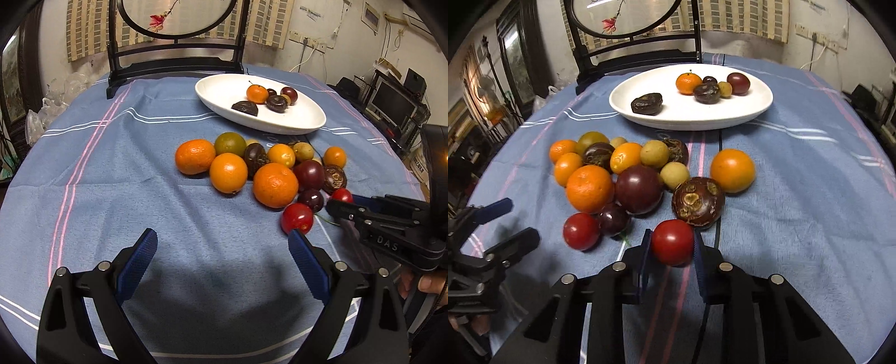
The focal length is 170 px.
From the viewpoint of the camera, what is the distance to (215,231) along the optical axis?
14.4 centimetres

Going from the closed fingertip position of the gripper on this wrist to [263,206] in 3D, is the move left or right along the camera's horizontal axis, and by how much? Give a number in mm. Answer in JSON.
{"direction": "right", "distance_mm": 41}

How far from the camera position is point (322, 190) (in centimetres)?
19.1

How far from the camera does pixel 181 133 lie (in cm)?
22.9

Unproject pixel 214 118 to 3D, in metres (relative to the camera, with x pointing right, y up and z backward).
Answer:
(-0.013, 0.103, -0.260)

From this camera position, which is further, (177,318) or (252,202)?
(252,202)

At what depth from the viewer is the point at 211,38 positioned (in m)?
0.779

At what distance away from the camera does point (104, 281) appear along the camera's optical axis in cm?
5.2

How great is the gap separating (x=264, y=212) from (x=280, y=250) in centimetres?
4.1

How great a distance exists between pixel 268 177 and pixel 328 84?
57.23 inches

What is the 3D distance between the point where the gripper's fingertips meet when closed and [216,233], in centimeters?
1.5

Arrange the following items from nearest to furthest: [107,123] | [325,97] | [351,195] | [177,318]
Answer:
1. [177,318]
2. [351,195]
3. [107,123]
4. [325,97]

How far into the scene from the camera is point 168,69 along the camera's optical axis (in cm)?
36.5

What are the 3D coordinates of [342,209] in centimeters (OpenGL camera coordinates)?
(12.1, -2.6, -14.2)

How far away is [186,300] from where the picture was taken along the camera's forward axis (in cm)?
10.4

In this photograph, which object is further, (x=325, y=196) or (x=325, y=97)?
(x=325, y=97)

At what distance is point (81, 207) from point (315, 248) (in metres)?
0.211

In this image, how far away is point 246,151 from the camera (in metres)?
0.176

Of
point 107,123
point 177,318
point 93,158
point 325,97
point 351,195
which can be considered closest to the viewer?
point 177,318

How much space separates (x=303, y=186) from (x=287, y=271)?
3.50 inches

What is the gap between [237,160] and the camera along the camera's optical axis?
0.160m

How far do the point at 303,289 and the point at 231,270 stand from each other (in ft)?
0.217

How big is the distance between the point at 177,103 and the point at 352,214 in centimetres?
32.4

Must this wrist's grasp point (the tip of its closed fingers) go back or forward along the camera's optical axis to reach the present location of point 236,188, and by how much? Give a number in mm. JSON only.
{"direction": "forward", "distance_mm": 27}

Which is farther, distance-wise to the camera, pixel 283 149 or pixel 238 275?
pixel 283 149

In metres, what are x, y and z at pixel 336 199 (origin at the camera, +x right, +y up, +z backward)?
(0.124, -0.017, -0.157)

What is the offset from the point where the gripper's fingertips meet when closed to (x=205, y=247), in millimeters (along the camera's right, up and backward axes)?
(-14, -17, -3)
